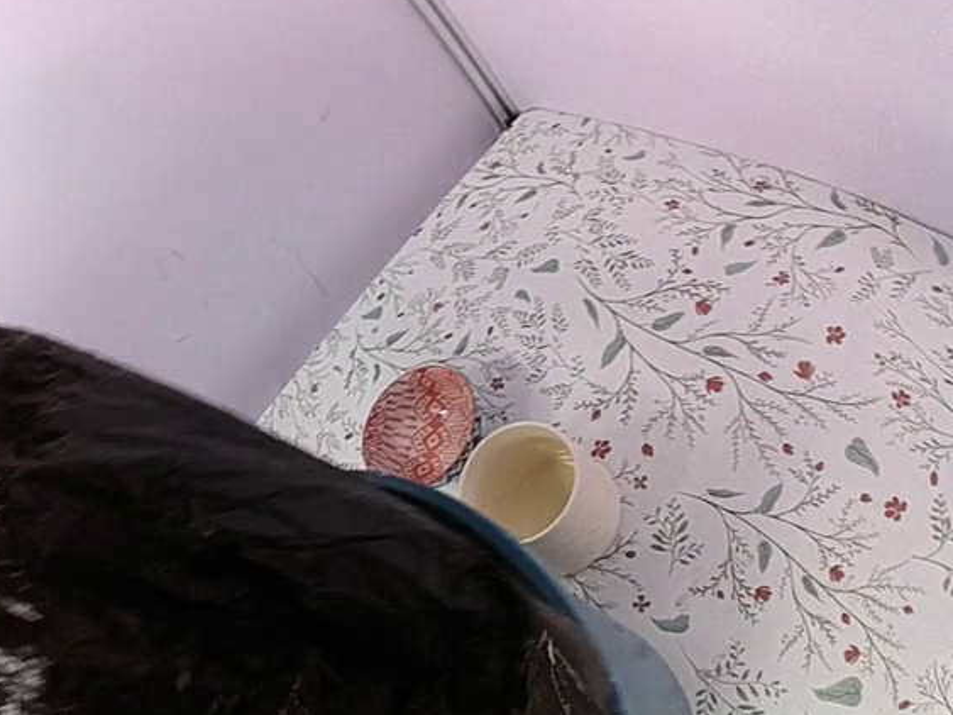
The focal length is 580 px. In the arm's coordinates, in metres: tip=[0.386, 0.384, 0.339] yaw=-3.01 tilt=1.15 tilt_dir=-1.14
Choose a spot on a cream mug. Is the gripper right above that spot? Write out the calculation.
Cream mug: at (539, 490)
Going straight down, the gripper lands at: (693, 691)
Error right in the picture ≈ -0.088 m
Error up in the picture ≈ 0.172 m
Picture right, in the arm's axes = (cos(yaw), sin(yaw)) = (cos(-3.01), sin(-3.01)) = (-0.991, -0.131)
Picture up, in the arm's axes = (-sin(yaw), cos(yaw)) = (0.131, -0.991)
Move = error right * picture right + error up * picture up = -0.088 * (-0.991, -0.131) + 0.172 * (0.131, -0.991) = (0.110, -0.159) m
New position = tip + move = (0.386, 0.384) + (0.110, -0.159) = (0.496, 0.225) m
Length of the move = sqrt(0.110^2 + (-0.159)^2) = 0.193 m
Lined up (within 0.02 m)? 0.193 >= 0.02, so no
